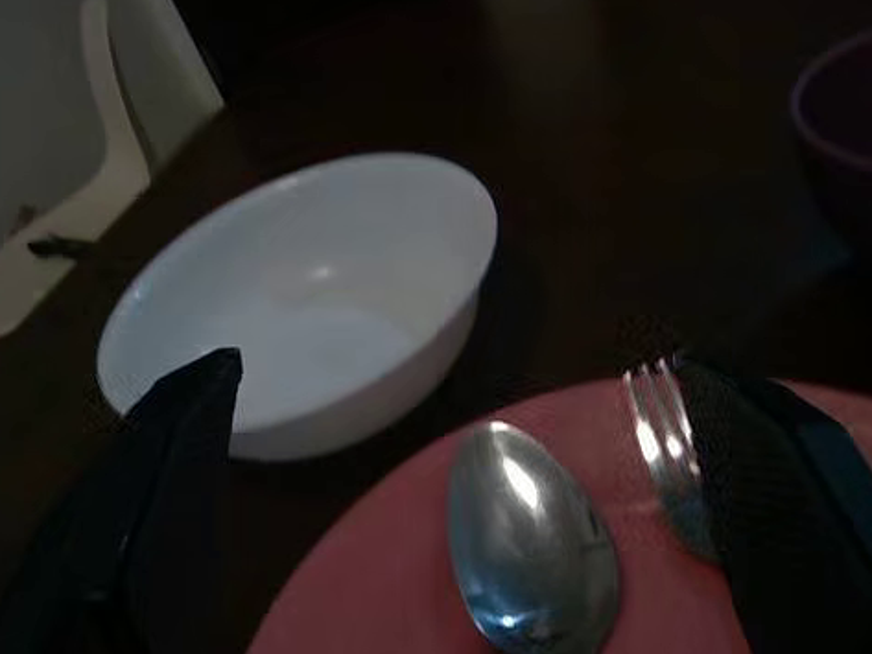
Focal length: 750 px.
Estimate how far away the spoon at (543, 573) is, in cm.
17.1
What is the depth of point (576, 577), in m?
0.166
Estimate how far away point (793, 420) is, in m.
0.082
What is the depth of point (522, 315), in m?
0.278
